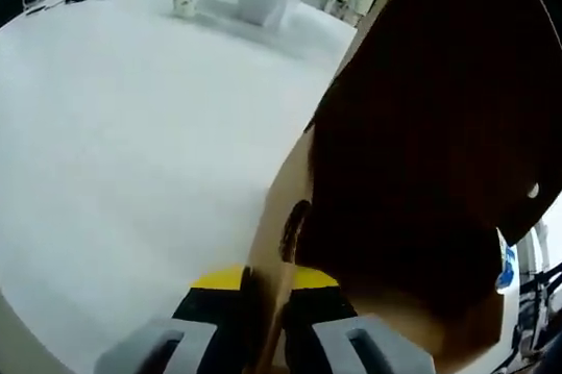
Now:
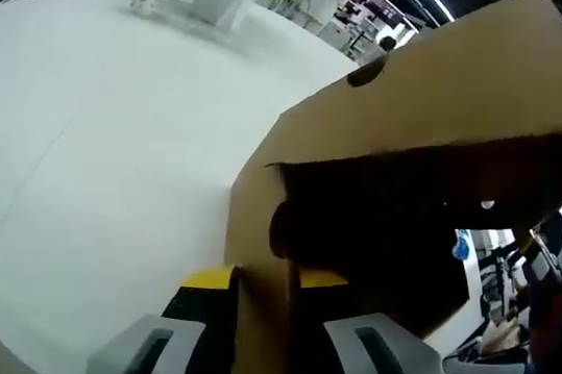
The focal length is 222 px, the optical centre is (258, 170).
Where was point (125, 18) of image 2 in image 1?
[168, 21]
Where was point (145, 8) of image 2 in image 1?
[188, 12]
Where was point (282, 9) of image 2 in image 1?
[335, 10]
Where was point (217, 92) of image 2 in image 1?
[261, 93]
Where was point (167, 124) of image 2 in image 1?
[206, 126]
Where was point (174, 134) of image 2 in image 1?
[213, 137]
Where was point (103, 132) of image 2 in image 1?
[141, 133]
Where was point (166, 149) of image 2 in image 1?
[203, 151]
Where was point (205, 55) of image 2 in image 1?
[251, 56]
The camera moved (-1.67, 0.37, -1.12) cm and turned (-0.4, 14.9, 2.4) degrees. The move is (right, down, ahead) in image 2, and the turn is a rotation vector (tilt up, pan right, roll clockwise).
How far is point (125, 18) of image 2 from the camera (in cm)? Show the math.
Match in image 1: (168, 21)
Lens distortion: too large to triangulate
Depth by eye ≈ 29.8 cm
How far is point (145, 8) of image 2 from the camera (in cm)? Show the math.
Match in image 1: (188, 12)
Lens distortion: too large to triangulate
Depth by eye ≈ 31.9 cm
